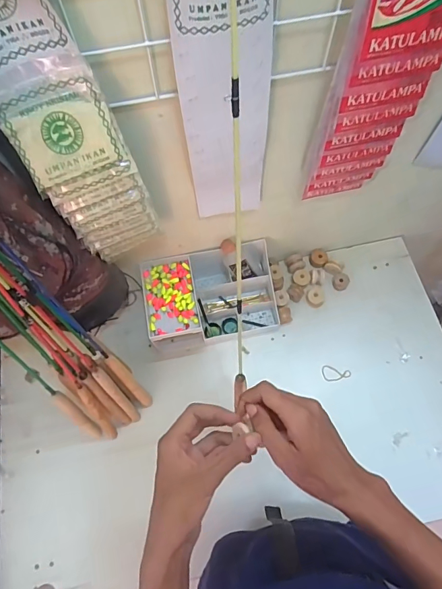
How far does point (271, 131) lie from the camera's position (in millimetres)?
509

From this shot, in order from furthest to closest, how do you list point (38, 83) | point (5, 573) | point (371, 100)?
point (5, 573)
point (371, 100)
point (38, 83)

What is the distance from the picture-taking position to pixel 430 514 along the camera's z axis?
648mm

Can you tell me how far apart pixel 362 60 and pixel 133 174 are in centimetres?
25.7

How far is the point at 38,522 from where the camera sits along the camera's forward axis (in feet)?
2.146

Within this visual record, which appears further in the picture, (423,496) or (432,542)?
(423,496)

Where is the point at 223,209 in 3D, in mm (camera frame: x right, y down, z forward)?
(4, -131, 623)

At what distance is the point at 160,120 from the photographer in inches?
17.64

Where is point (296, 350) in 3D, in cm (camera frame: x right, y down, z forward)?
(13.8, 10.4, 74.7)

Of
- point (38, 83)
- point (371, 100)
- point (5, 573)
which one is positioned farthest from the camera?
point (5, 573)

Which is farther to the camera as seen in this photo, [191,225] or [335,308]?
[335,308]

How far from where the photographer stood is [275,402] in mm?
390

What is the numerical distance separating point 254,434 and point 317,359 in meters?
0.379

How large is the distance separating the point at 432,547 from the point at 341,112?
17.27 inches

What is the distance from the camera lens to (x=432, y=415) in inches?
27.31

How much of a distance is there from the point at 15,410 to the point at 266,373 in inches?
17.77

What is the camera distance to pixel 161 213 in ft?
1.938

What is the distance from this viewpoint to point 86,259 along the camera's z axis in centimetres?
54.0

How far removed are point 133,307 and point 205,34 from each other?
1.734 feet

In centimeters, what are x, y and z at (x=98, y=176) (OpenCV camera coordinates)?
(-12.8, -12.3, 42.4)

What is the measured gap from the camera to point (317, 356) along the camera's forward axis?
2.436 feet

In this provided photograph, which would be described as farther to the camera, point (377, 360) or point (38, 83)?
point (377, 360)

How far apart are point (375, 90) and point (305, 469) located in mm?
392
